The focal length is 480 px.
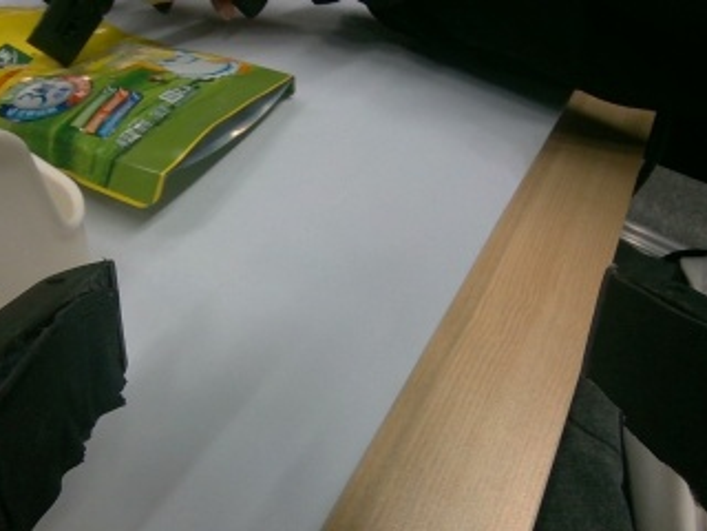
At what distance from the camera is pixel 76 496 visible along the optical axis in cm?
12.6

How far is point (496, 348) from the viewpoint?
20.8cm

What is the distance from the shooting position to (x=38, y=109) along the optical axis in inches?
7.96

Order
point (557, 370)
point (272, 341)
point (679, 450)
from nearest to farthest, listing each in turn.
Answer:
point (679, 450), point (272, 341), point (557, 370)

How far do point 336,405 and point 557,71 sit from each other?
0.818ft

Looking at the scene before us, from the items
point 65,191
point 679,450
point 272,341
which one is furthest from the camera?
point 272,341

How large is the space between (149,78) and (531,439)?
0.767 feet

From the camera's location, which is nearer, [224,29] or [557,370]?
[557,370]

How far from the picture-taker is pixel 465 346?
0.676ft

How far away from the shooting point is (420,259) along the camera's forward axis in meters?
0.21

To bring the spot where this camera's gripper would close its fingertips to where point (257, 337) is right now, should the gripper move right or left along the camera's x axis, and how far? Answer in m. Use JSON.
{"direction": "left", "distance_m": 0.034}

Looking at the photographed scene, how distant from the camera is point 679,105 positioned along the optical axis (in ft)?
0.93

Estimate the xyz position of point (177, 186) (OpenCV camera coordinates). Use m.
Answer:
(-0.081, -0.036, 0.214)

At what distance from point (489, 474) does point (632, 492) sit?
0.07 meters

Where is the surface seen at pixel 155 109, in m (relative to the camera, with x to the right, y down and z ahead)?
(-0.092, -0.072, 0.215)

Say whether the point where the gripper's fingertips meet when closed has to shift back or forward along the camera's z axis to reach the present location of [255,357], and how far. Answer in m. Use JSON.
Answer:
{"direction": "forward", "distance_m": 0.051}

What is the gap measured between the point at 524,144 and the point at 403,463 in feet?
0.64

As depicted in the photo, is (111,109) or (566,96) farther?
(566,96)

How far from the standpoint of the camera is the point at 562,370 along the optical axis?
207 mm

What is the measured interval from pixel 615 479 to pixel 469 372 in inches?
2.72

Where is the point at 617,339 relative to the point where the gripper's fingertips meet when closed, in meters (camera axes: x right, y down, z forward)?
(0.047, 0.005, -0.027)

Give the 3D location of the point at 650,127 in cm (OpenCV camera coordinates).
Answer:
(21.1, -9.9, 36.1)

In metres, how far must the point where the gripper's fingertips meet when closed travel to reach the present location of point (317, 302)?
0.07

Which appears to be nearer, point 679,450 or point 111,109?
point 679,450

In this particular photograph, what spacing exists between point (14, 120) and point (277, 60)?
16.2 centimetres

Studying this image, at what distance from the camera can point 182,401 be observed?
15.0 centimetres

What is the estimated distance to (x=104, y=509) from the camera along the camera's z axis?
12.5 cm
